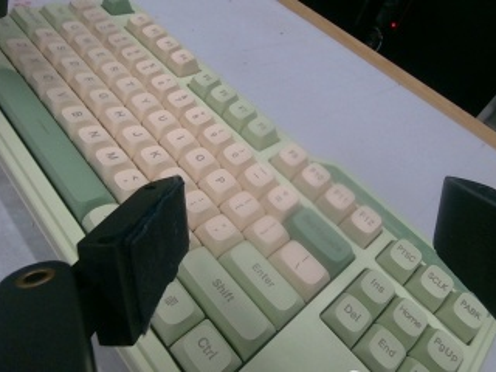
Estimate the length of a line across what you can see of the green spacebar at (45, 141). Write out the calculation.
Actual span ≈ 1.8 cm
Opposite edges: (31, 153), (60, 131)
Span in pixels = √((60 - 31)² + (153 - 131)²) = 36 px
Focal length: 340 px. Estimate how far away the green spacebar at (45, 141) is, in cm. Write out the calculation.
Distance from the camera = focal length × actual span / span in pixels = 340 × 1.8 / 36 = 17.0 cm
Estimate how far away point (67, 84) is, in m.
0.206
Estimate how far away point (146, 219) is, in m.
0.074
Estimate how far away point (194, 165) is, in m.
0.183
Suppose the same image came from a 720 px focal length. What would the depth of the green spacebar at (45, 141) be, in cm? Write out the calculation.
Distance from the camera = focal length × actual span / span in pixels = 720 × 1.8 / 36 = 36.0 cm
